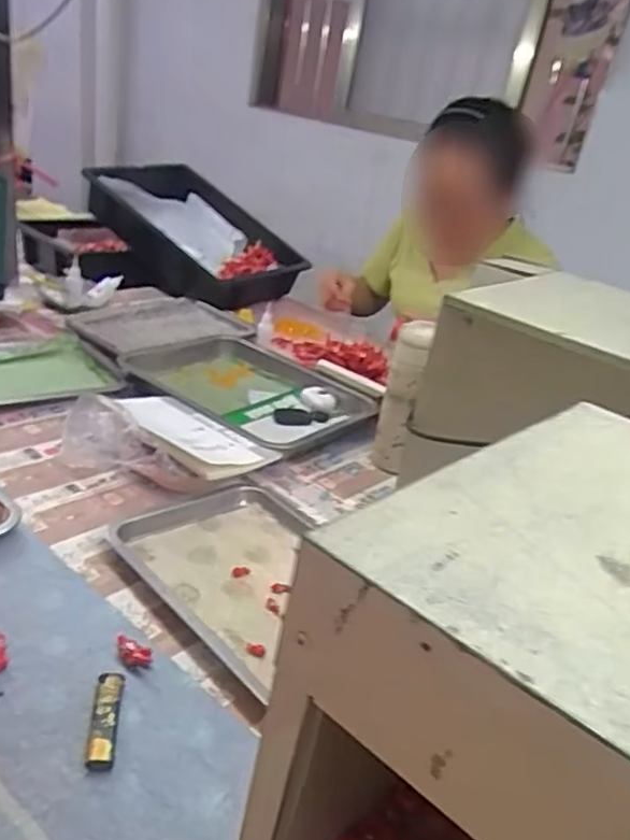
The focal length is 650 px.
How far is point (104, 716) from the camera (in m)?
0.484
